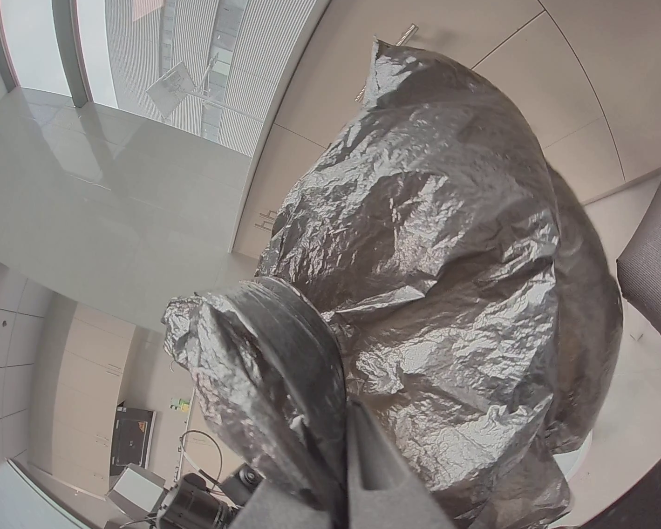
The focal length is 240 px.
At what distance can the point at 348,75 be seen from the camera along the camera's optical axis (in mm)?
331

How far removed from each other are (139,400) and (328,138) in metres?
2.79

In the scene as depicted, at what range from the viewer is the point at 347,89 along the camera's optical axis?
353 millimetres

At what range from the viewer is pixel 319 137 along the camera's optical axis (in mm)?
463

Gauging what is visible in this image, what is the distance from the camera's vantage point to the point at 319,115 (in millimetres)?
413

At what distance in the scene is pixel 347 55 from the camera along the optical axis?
0.30 metres

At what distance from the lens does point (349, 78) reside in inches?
13.17

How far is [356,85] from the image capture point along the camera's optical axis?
34.4cm

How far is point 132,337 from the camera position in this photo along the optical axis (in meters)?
1.84

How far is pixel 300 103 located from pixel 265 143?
14.2 centimetres

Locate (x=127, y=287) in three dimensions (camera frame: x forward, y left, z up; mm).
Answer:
(817, 843, -88)

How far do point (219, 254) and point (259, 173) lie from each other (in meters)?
0.60

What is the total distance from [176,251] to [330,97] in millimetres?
933

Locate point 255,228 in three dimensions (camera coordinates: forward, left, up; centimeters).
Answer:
(87.5, 27.8, 13.6)

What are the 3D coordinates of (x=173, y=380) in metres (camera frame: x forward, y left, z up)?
(1.999, 1.573, -1.143)

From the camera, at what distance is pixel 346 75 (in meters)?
0.33
